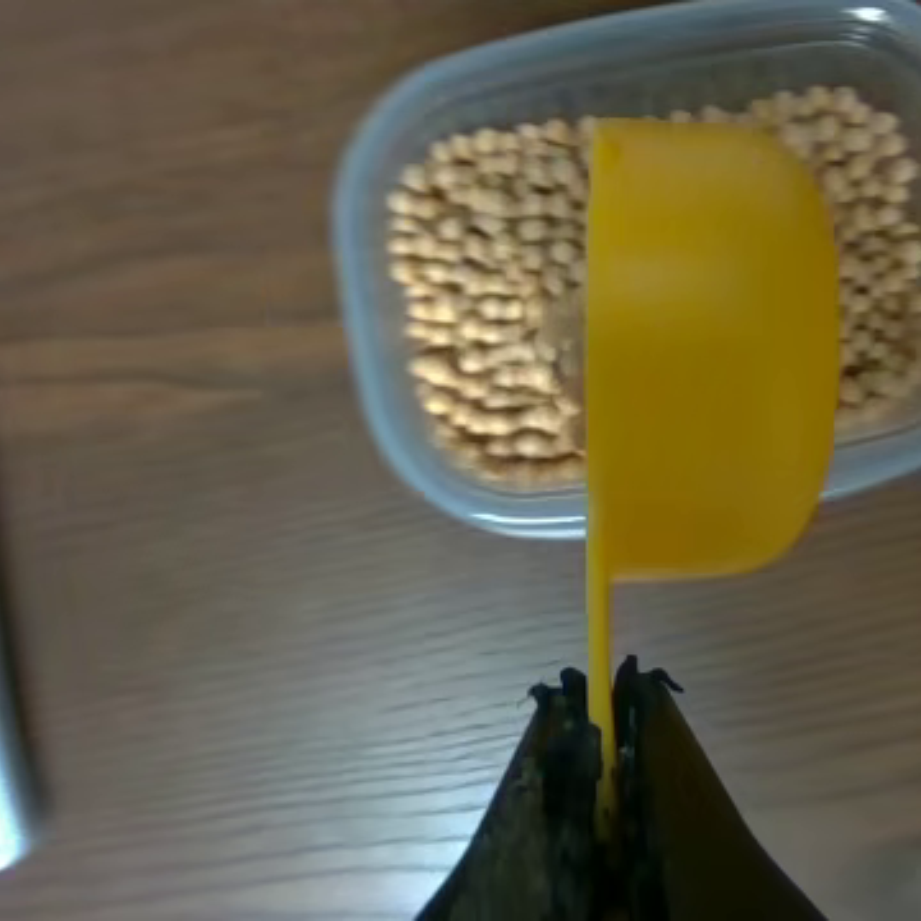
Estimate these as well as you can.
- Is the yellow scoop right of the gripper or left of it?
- right
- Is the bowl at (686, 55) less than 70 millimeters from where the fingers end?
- no
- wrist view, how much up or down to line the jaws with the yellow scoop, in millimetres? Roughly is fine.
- up 48 millimeters
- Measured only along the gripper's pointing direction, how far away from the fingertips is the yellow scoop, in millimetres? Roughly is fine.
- around 20 millimeters
